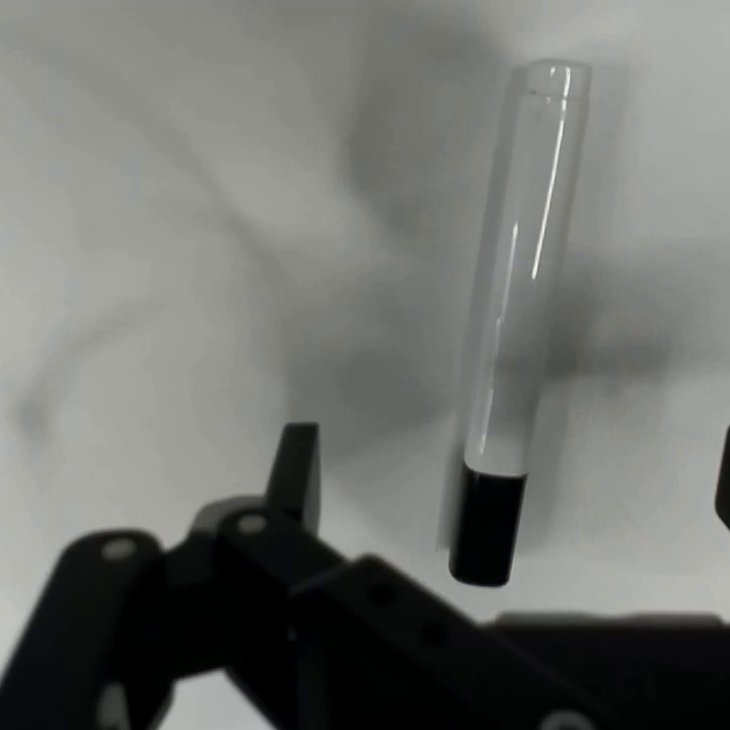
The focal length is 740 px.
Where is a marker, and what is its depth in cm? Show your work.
Location: (517, 324)
Edges: (468, 583), (553, 60)
Apparent span = √((553 - 468)² + (583 - 60)²) = 530 px
Physical span ≈ 14.7 cm
Depth = focal length × physical span / apparent span = 740 × 14.7 / 530 = 20.5 cm
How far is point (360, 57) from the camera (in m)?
0.19
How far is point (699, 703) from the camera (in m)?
0.08
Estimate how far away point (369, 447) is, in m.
0.22
